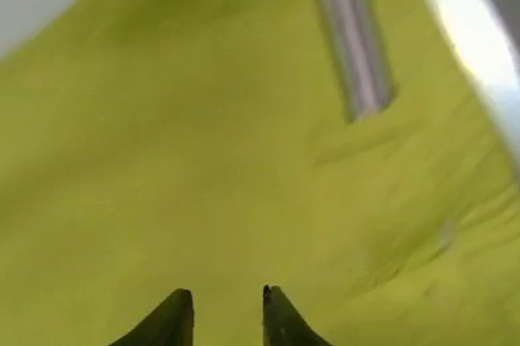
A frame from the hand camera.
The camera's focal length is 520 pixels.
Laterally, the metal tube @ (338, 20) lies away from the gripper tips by 5.6cm to the right.
